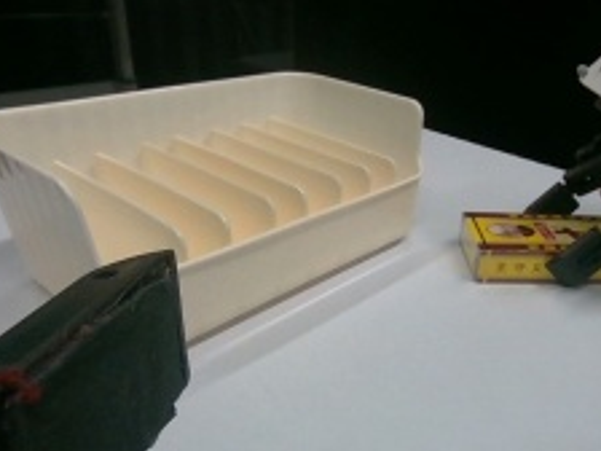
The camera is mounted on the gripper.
So how far away from us is the spot at column 283, row 395 in this picture? -> Measured from the camera, the spot at column 283, row 395 is 26.7cm away.
Depth reading at the spot at column 572, row 189? -> From the lens, the spot at column 572, row 189 is about 39.4cm away.
Find the distance between the spot at column 425, row 41 and the camera. -> In camera coordinates, the spot at column 425, row 41 has a depth of 139.4cm.
Camera distance of the spot at column 20, row 242? -> Looking through the camera, the spot at column 20, row 242 is about 34.3cm away.
Can you tell how far the spot at column 570, row 406 is from the camera? -> The camera sees the spot at column 570, row 406 at a depth of 25.3cm.
Find the depth of the spot at column 221, row 17. -> The spot at column 221, row 17 is at a depth of 242.4cm.
What's the z-distance of the spot at column 213, row 379 from the camera? -> From the viewpoint of this photo, the spot at column 213, row 379 is 27.9cm away.
